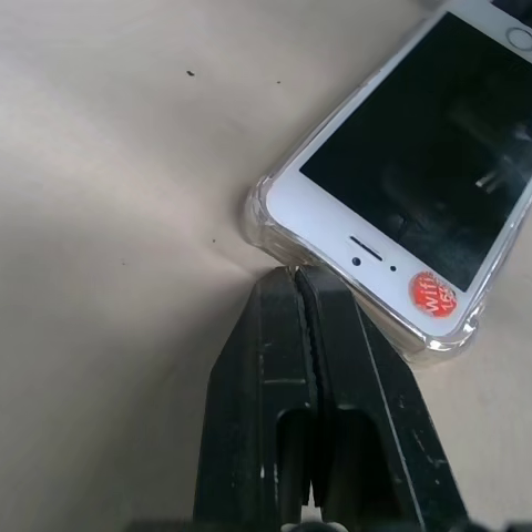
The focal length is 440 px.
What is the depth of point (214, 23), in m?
0.14
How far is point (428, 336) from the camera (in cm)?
10.1
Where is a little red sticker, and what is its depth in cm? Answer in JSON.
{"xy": [431, 296], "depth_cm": 10.4}
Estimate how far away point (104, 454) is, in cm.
8.0
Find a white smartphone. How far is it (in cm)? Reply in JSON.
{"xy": [409, 188], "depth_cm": 11.5}
